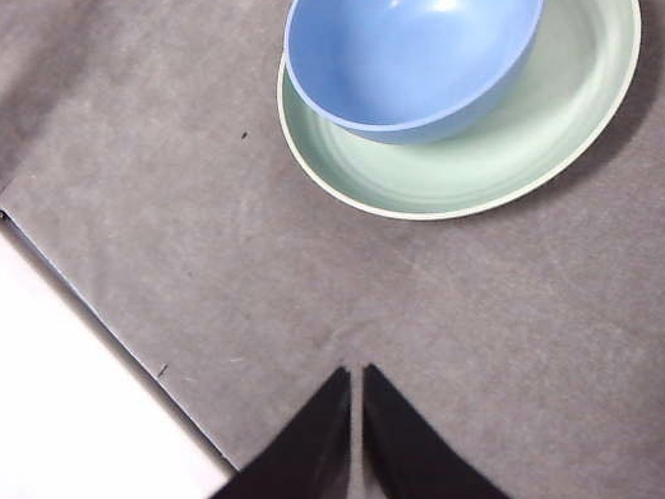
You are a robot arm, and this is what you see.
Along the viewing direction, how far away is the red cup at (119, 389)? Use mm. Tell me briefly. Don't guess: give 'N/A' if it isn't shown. N/A
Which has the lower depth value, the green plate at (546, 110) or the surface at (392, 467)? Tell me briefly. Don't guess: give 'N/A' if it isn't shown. Closer: the surface at (392, 467)
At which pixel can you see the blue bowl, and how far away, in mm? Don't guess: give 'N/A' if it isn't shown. (412, 32), 352 mm
